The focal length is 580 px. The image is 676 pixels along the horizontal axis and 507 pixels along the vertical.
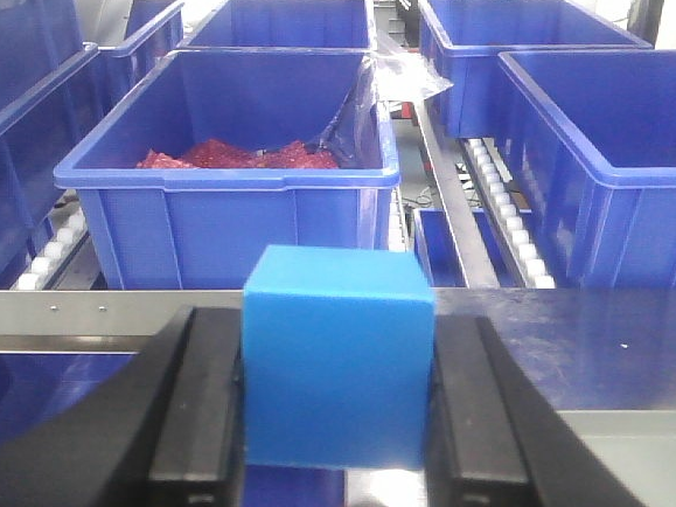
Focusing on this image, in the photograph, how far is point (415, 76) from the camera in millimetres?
765

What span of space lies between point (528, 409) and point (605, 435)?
390mm

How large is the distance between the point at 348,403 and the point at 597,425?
1.249ft

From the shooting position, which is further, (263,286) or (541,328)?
(541,328)

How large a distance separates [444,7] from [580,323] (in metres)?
0.921

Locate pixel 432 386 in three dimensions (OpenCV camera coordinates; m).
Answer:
(0.016, 0.023, 0.103)

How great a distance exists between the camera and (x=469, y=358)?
0.102 metres

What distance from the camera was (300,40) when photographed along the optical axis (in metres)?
1.271

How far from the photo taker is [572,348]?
1.745ft

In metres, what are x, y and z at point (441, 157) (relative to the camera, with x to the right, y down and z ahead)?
(0.162, -0.151, 0.905)

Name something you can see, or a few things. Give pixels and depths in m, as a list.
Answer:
- blue block (335, 383): 0.105 m

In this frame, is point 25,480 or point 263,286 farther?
point 263,286

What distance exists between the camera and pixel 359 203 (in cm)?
58.5

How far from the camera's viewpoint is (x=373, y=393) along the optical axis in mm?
107

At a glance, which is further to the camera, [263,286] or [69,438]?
[263,286]

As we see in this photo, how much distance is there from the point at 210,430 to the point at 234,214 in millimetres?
513

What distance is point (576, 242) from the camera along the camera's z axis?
64.0 cm

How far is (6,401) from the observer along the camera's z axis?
38.10 inches
